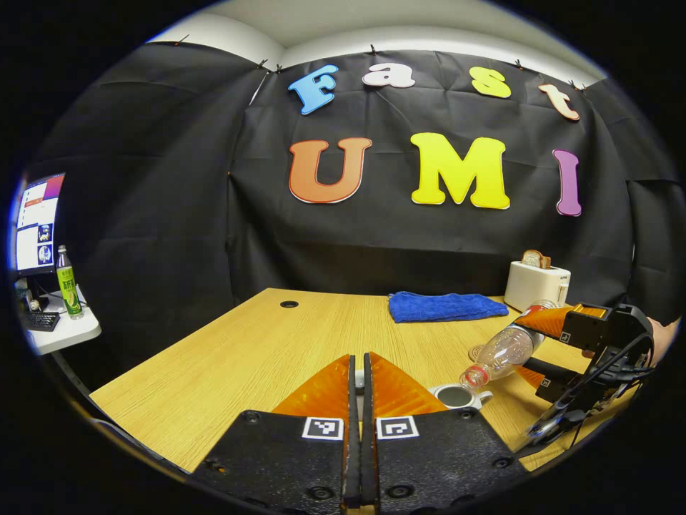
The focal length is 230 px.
the spot at pixel x=208, y=390 / the white toaster seen at x=537, y=283 distance: 0.74 metres
the blue cloth seen at x=446, y=306 depth (from camera): 0.53 metres
farther from camera (the spot at pixel x=330, y=407 vs the spot at pixel x=506, y=147): the spot at pixel x=506, y=147
range offset the white toaster seen at x=537, y=283 behind the teapot seen at x=454, y=396: 0.25 metres
the bench seen at x=249, y=350 depth value: 0.35 metres
the spot at pixel x=327, y=254 z-depth: 0.72 metres
true distance the bench seen at x=249, y=350 to the teapot seen at x=454, y=396: 0.33 metres
deeper of the spot at pixel x=249, y=380 and the spot at pixel x=190, y=305: the spot at pixel x=190, y=305
